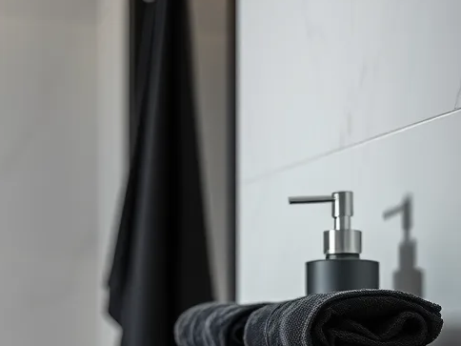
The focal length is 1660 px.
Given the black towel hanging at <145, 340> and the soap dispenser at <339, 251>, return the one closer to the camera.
The soap dispenser
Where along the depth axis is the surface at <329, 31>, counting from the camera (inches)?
74.9 inches
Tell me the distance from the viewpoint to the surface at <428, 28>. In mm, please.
1653 millimetres
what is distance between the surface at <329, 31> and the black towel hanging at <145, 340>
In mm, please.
734 millimetres
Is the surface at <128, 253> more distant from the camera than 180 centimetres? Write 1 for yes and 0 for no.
1
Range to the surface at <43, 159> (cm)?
326.6 centimetres
